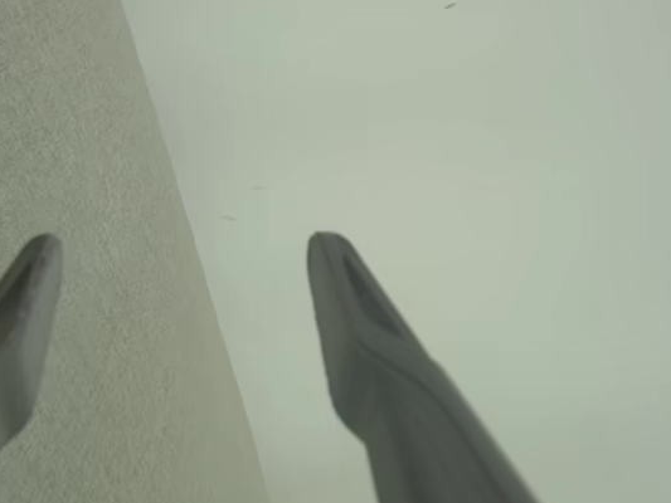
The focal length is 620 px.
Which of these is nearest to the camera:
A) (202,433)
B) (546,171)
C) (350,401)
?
(350,401)

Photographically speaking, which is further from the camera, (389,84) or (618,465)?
(618,465)

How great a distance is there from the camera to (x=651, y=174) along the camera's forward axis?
701 millimetres

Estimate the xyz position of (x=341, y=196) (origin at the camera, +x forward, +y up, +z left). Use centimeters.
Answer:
(67.4, 5.8, -0.5)

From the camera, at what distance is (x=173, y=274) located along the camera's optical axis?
39.7cm

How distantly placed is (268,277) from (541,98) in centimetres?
33.0

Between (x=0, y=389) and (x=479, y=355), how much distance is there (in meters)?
0.771

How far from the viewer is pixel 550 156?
0.678 m

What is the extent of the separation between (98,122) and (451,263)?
50.6 cm

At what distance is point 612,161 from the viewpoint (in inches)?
27.17

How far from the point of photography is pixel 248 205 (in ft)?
2.187

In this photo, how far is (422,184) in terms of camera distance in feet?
2.222

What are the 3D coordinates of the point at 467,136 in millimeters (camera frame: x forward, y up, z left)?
(654, 115, -126)

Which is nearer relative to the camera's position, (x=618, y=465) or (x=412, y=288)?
(x=412, y=288)

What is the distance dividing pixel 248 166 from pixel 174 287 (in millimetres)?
275

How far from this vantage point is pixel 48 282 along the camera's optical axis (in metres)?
0.093

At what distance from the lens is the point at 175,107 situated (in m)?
0.598

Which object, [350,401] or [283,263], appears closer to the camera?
[350,401]

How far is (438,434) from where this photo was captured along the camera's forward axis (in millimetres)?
77

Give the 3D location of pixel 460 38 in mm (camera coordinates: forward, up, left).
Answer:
(602, 197, -111)

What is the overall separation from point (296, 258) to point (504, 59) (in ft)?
0.936

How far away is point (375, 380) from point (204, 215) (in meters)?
0.601

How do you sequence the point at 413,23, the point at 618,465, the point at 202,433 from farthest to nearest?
the point at 618,465, the point at 413,23, the point at 202,433
